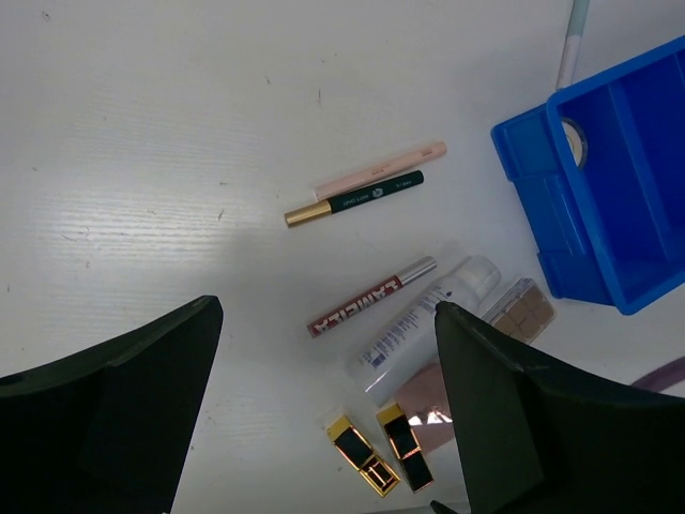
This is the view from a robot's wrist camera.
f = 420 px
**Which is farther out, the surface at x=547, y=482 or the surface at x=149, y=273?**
surface at x=149, y=273

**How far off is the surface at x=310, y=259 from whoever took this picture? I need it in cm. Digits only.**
37.0

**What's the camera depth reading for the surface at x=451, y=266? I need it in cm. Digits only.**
40.4

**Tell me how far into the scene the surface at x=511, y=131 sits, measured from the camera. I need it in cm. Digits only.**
38.5

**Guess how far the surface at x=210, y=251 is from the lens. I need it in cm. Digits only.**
34.9

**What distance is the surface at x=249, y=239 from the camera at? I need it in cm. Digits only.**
35.7

